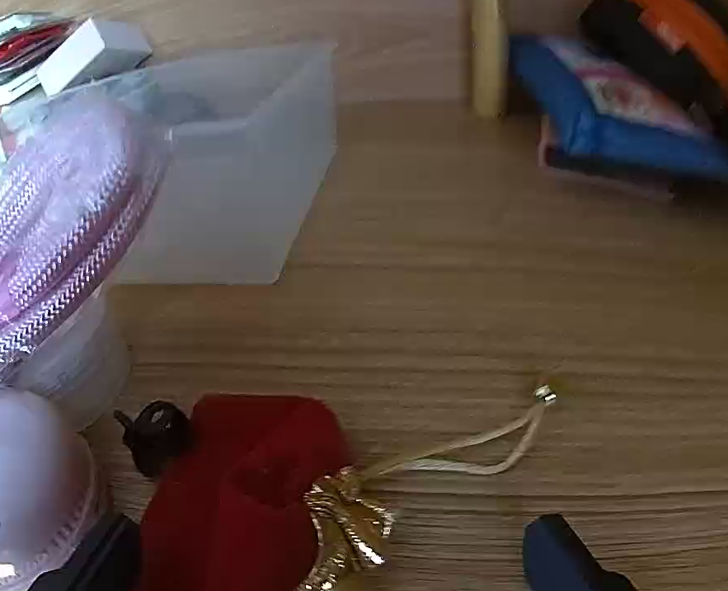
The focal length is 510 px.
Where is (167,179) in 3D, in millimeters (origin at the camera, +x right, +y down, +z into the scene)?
(-73, -47, 181)

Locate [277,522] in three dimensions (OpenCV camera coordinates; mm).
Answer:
(-21, 54, 112)

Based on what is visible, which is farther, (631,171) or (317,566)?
(631,171)

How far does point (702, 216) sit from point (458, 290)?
0.573 feet

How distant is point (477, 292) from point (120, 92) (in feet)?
0.928

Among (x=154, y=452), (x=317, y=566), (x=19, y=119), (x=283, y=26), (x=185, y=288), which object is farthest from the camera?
(x=283, y=26)

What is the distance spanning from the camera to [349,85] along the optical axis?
0.413 m

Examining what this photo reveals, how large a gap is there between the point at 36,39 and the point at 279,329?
0.366 m

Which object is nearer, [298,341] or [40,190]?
[40,190]

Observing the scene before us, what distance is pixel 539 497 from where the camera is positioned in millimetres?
127

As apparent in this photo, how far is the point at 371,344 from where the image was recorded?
0.180 m

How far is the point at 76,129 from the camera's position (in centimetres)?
13.4

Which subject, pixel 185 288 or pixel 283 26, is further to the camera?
pixel 283 26

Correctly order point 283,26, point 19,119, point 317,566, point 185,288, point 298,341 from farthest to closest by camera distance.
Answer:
1. point 283,26
2. point 19,119
3. point 185,288
4. point 298,341
5. point 317,566

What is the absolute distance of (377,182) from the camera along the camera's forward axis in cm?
28.4

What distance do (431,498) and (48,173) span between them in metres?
0.147

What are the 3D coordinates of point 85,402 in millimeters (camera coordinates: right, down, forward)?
(-96, 34, 153)

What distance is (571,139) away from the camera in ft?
0.748

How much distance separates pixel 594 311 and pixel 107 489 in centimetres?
18.7

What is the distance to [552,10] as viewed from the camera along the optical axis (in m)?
0.349

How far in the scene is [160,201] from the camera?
0.620 ft

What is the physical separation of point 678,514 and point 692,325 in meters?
0.091

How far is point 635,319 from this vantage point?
0.598 ft
